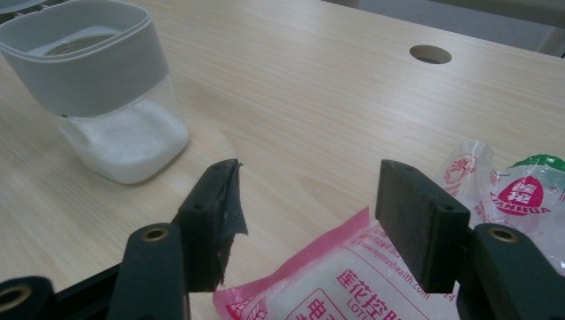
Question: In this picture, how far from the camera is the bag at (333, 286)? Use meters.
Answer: 0.13 meters

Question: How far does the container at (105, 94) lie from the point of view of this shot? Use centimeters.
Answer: 16 centimeters

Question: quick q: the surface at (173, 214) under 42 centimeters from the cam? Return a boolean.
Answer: True

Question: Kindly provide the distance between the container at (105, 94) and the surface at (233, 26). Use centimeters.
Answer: 30 centimeters

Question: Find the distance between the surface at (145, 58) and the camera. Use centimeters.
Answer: 17 centimeters

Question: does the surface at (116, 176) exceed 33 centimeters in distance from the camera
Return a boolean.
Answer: False

